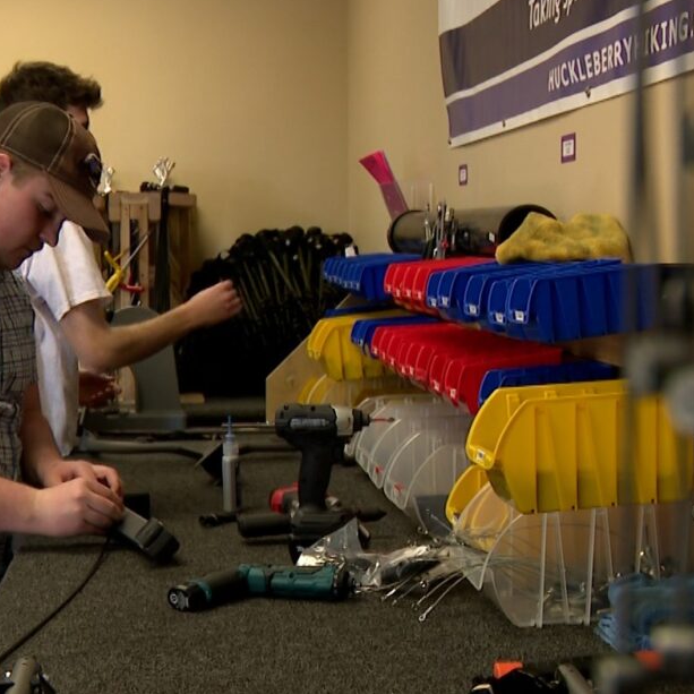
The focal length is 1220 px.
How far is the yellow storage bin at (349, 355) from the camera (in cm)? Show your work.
Edges: (306, 356), (388, 312)
Physical size across the view: about 20.5 cm
Apparent size = sqrt((388 - 306)^2 + (356 - 312)^2) = 93 px
Distance from the camera = focal length * physical size / apparent size = 1220 * 20.5 / 93 = 268.9 cm
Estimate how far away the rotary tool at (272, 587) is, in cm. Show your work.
Edges: (167, 592), (351, 578)
Physical size across the view: about 25.2 cm
Apparent size = sqrt((351 - 167)^2 + (592 - 578)^2) = 185 px
Distance from the camera = focal length * physical size / apparent size = 1220 * 25.2 / 185 = 166.2 cm
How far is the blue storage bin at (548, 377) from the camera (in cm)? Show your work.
Edges: (478, 393), (617, 367)
Physical size across the view: about 18.3 cm
Apparent size = sqrt((617 - 478)^2 + (393 - 367)^2) = 141 px
Distance from the camera = focal length * physical size / apparent size = 1220 * 18.3 / 141 = 158.3 cm
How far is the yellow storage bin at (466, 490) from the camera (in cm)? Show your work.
Edges: (483, 469), (445, 515)
Physical size across the view: about 8.3 cm
Apparent size = sqrt((483 - 445)^2 + (515 - 469)^2) = 60 px
Distance from the camera = focal length * physical size / apparent size = 1220 * 8.3 / 60 = 168.8 cm
